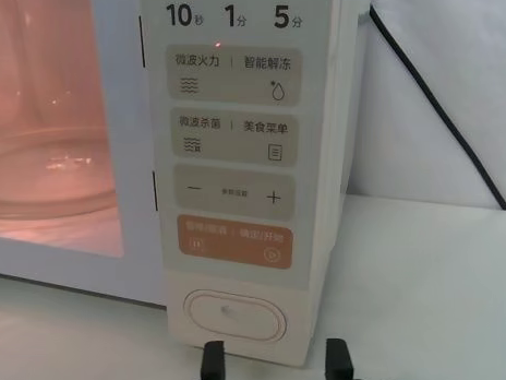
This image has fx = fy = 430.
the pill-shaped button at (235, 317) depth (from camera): 0.233 m
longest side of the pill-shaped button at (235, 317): 0.058 m
